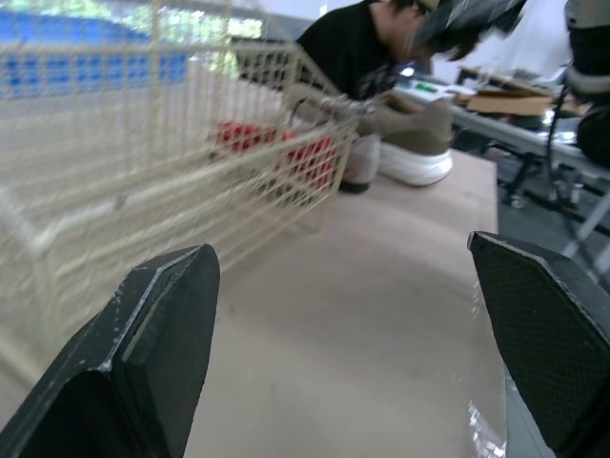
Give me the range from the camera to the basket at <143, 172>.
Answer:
Relative to the camera, the basket at <143, 172> sits at a depth of 13.3 in.
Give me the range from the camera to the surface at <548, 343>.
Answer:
Relative to the camera, the surface at <548, 343> sits at a depth of 2.7 in.
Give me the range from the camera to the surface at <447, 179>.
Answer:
Relative to the camera, the surface at <447, 179> sits at a depth of 20.8 in.
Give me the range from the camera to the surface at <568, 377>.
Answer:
Relative to the camera, the surface at <568, 377> sits at a depth of 2.5 in.
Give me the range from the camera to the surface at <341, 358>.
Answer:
Relative to the camera, the surface at <341, 358> sits at a depth of 8.3 in.
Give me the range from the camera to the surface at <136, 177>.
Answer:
Relative to the camera, the surface at <136, 177> sits at a depth of 12.9 in.
